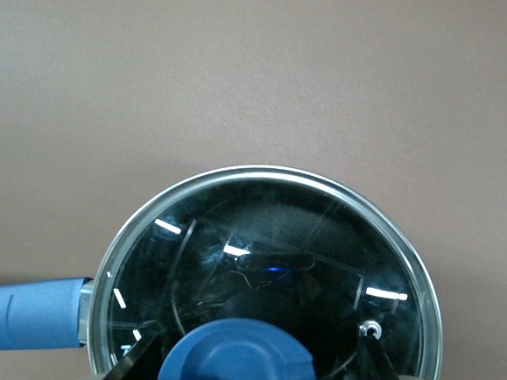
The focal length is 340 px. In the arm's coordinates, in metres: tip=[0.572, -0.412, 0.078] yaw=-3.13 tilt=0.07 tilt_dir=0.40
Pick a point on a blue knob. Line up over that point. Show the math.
Blue knob: pixel (241, 368)
Where the gripper would land: (260, 342)
Gap right in the picture ≈ -0.002 m
Gap up in the picture ≈ 0.011 m (measured in the arm's xy plane; from this camera angle, the point appears below the landing spot)
Picture right, in the arm's axes = (cos(yaw), sin(yaw)) = (cos(-3.13), sin(-3.13)) = (-1.000, -0.012)
Picture up, in the arm's axes = (-sin(yaw), cos(yaw)) = (0.012, -1.000)
Move = gap right × picture right + gap up × picture up = -0.002 × (-1.000, -0.012) + 0.011 × (0.012, -1.000) = (0.002, -0.011) m
Goal = tip + move = (0.572, -0.412) + (0.002, -0.011) = (0.574, -0.423) m
Distance to move = √(0.002² + (-0.011)²) = 0.011 m
Lined up to begin with (within 0.02 m)? 0.011 < 0.02, so yes
